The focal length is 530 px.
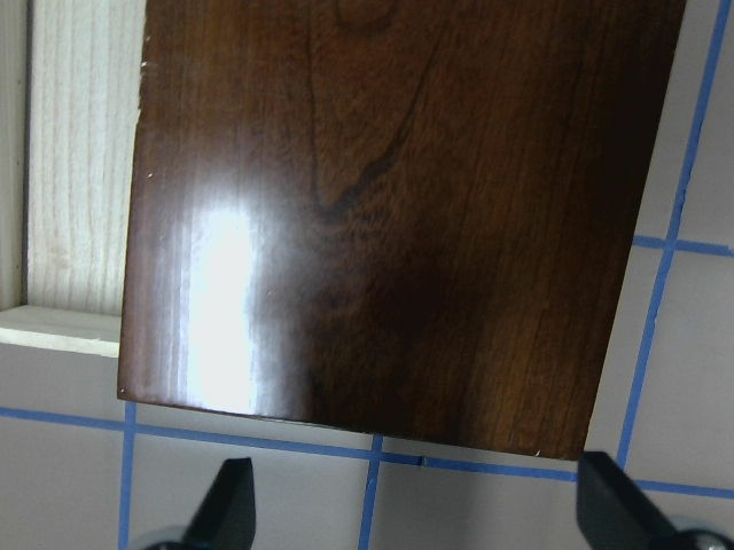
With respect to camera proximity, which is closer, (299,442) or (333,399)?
(333,399)

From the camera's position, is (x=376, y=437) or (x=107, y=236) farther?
(x=376, y=437)

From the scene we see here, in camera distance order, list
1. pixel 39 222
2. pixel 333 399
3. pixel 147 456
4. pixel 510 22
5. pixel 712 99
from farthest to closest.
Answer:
pixel 147 456, pixel 712 99, pixel 39 222, pixel 333 399, pixel 510 22

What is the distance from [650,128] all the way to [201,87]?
0.736 feet

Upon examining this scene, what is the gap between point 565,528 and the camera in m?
0.541

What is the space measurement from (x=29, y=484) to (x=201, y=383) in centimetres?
37.7

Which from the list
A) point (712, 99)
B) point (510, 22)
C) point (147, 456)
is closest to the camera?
point (510, 22)

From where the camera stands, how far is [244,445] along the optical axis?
20.62 inches

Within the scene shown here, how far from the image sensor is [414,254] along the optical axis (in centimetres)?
27.7

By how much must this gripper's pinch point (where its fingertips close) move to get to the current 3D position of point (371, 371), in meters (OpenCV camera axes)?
(-0.012, -0.006, 0.128)

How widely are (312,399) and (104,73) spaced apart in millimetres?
250

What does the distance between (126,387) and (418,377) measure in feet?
0.518

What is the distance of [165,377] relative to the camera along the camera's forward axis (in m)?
0.287

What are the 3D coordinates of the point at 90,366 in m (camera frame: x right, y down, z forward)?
(-0.268, 0.085, 0.509)

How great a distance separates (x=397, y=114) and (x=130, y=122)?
0.193 metres

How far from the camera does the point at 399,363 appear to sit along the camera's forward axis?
0.942ft

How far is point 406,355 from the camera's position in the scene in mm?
286

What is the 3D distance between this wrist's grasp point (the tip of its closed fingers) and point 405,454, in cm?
38.5

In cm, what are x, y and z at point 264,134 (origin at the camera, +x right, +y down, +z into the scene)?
(-5.3, -7.1, 26.6)

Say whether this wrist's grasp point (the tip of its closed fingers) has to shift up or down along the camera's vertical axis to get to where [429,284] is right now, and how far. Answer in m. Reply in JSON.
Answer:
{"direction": "up", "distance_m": 0.053}

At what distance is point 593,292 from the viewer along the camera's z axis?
0.280 metres

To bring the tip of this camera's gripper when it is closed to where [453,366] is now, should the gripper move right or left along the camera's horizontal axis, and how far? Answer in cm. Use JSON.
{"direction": "right", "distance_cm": 3.3}

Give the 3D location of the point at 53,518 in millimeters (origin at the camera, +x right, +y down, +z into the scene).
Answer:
(-320, 245, 535)

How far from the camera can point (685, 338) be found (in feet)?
1.669

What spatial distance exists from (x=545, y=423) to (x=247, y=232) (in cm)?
19.1

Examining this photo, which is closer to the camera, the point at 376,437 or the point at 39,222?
the point at 39,222

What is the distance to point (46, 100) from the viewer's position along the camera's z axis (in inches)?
13.75
